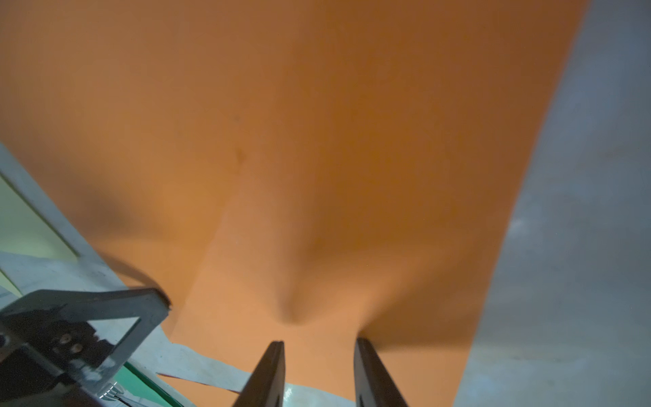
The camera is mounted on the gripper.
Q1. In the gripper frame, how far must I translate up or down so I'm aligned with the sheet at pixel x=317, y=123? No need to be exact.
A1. 8 centimeters up in the wrist view.

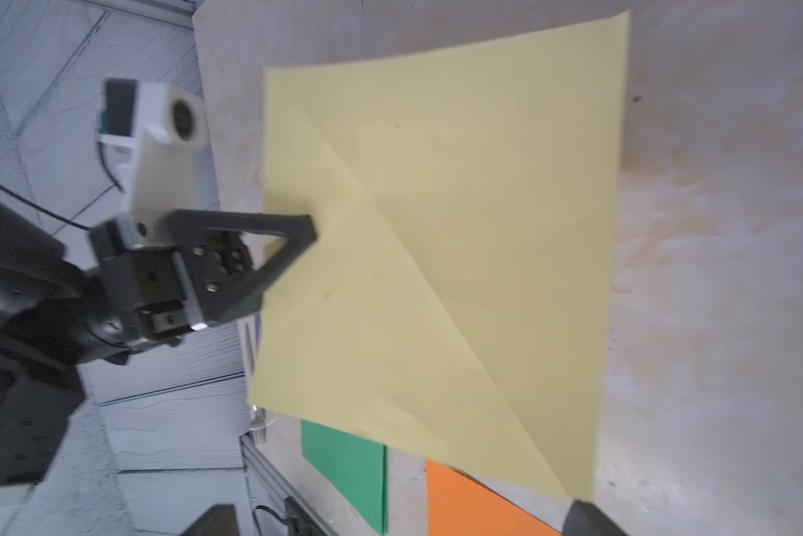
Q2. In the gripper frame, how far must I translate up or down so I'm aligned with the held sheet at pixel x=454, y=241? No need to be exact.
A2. 4 centimeters up in the wrist view.

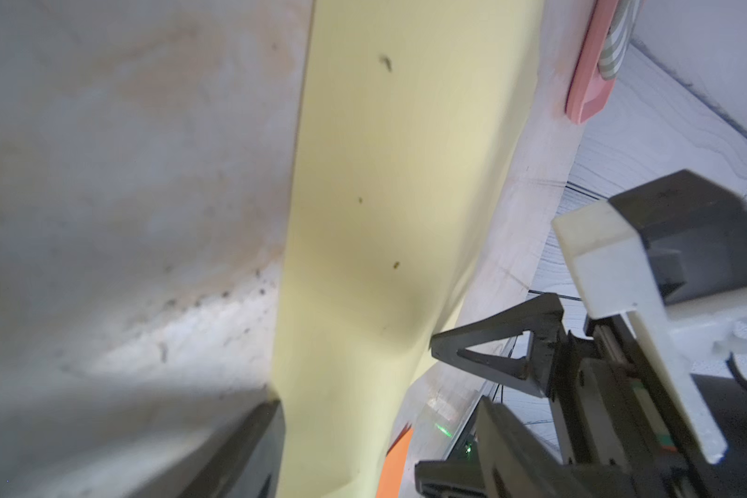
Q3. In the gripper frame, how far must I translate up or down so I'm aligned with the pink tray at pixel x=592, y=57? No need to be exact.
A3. 9 centimeters up in the wrist view.

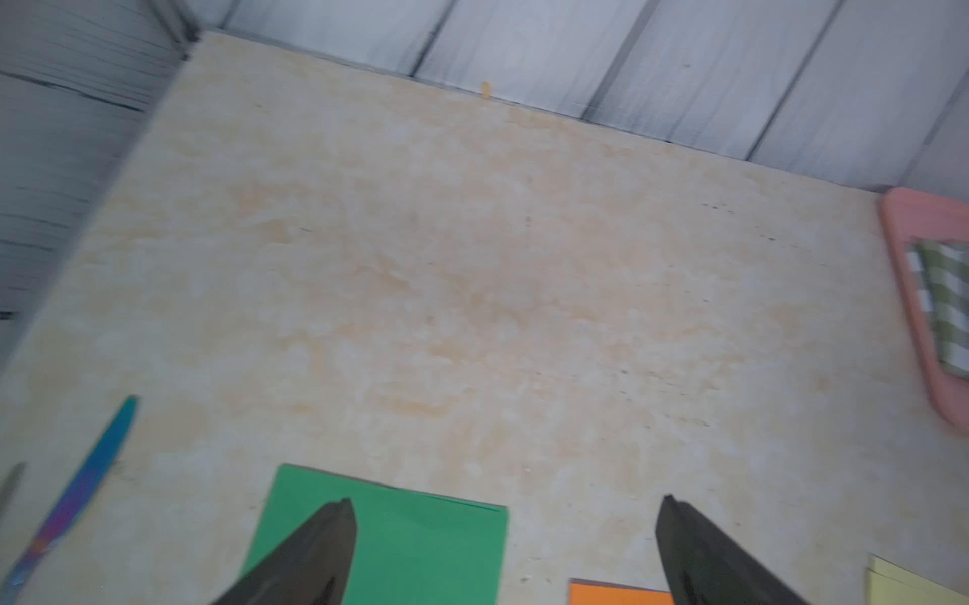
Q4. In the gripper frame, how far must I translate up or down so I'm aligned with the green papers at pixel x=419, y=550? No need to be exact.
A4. 18 centimeters down in the wrist view.

